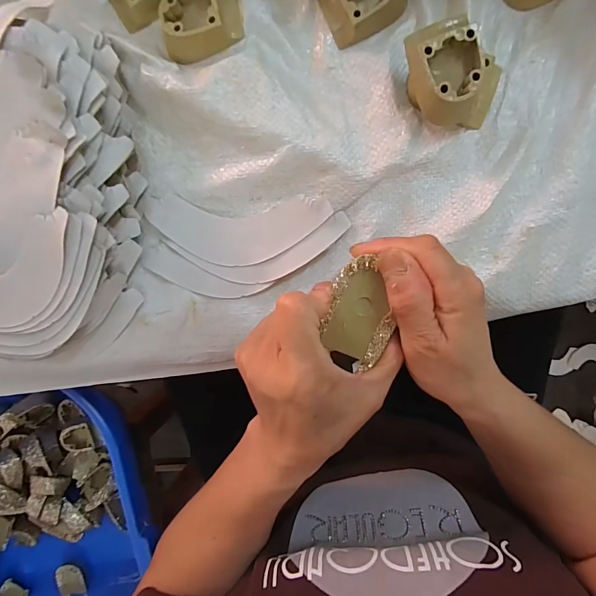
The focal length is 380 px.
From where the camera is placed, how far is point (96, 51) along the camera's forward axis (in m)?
0.257

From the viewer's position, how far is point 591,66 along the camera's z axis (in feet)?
0.829

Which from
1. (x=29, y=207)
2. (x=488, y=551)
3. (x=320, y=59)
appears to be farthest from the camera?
(x=320, y=59)

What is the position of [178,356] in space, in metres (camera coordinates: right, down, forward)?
(-0.093, 0.046, 0.295)

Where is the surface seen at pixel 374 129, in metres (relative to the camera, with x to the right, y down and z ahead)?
(0.053, -0.115, 0.265)

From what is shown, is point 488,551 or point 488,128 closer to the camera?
point 488,551

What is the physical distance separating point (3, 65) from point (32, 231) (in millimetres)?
101

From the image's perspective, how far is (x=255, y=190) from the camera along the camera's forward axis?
274mm

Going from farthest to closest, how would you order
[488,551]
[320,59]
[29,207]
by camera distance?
1. [320,59]
2. [29,207]
3. [488,551]

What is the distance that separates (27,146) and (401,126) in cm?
23.9

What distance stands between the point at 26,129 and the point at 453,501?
1.256 feet

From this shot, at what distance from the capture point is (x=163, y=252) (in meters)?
0.281

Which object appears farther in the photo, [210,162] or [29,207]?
[210,162]

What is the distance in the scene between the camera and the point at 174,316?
0.917 ft

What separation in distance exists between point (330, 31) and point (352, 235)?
141 millimetres

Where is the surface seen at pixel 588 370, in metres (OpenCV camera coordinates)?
(0.759, 0.191, 0.948)

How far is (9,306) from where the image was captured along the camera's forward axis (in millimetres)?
265

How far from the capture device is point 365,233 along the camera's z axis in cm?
26.8

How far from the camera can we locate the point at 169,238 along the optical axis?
28.0 centimetres

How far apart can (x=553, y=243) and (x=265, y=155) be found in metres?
0.210

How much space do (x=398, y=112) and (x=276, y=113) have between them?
0.269ft

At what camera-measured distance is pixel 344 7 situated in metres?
0.260

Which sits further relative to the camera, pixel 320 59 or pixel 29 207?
pixel 320 59
